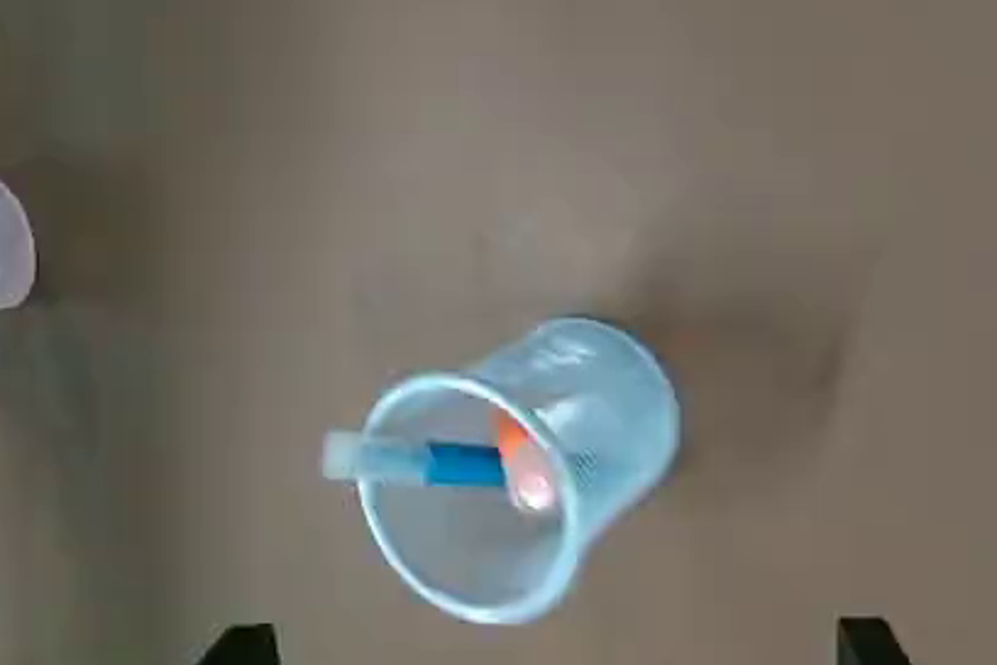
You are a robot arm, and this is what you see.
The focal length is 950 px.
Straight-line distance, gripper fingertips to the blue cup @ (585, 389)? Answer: about 182 millimetres
